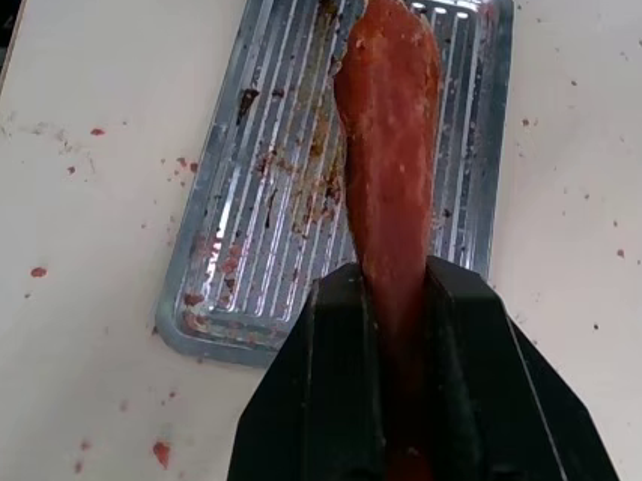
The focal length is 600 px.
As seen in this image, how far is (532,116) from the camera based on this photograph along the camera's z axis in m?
0.292

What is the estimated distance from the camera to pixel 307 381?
68 millimetres

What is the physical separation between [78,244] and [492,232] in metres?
0.182

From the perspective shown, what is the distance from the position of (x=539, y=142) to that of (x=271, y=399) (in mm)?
255

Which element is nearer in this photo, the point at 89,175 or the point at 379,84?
the point at 379,84

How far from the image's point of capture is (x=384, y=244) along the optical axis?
85mm

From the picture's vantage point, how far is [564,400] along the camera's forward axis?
0.065m

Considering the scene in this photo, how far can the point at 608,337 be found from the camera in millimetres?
260

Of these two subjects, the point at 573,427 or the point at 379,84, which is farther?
the point at 379,84

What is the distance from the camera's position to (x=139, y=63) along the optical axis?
29.0cm

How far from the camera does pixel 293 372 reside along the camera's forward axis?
0.072 meters

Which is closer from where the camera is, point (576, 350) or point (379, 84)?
point (379, 84)

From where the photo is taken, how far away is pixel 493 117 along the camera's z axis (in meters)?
0.284

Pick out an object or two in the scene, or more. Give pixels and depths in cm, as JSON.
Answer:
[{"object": "sausage", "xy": [391, 170], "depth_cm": 8.8}]

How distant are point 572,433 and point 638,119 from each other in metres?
0.283

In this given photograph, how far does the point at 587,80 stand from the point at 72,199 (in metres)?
0.259

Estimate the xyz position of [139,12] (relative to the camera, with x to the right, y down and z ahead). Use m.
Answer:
(-0.090, -0.114, 0.299)

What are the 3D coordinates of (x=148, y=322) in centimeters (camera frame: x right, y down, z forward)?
(-7.2, 3.4, 25.5)
